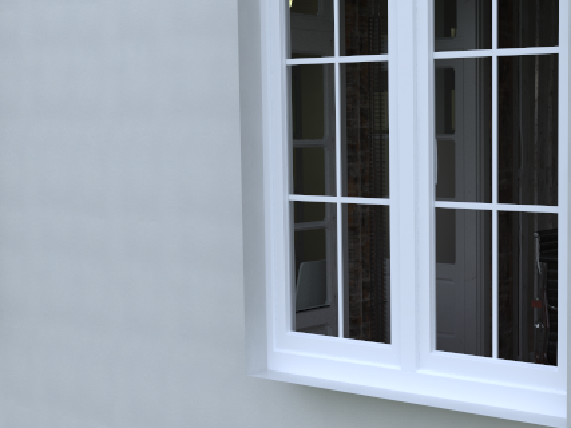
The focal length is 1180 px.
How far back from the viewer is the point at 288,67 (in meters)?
4.97

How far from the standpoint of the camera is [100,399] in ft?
19.6

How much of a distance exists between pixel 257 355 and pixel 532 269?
19.7 feet

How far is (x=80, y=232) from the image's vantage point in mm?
5973

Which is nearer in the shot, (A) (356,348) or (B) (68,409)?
(A) (356,348)

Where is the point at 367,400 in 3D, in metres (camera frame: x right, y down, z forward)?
(0.33, 0.76, 4.79)

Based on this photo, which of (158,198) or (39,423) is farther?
(39,423)

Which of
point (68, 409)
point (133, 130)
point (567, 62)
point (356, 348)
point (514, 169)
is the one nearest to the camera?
point (567, 62)

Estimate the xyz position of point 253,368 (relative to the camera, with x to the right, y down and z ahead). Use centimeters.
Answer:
(-13, 63, 491)

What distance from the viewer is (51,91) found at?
6.05 meters

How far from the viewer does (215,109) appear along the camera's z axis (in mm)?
5269

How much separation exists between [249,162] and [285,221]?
280mm

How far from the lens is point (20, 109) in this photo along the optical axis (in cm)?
623

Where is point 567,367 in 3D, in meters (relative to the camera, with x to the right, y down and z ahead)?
(0.93, 0.51, 3.84)

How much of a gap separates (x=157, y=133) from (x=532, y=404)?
7.54 ft

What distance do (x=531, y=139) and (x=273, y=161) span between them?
591 cm

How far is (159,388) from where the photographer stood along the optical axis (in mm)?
5658

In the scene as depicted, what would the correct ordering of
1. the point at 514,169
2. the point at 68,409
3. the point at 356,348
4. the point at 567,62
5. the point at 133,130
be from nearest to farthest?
the point at 567,62 → the point at 356,348 → the point at 133,130 → the point at 68,409 → the point at 514,169

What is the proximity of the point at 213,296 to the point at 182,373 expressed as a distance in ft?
1.43

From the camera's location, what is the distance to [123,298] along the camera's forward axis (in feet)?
19.0

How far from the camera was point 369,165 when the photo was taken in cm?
655

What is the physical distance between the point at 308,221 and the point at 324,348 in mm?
1571

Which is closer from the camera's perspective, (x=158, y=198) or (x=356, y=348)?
(x=356, y=348)
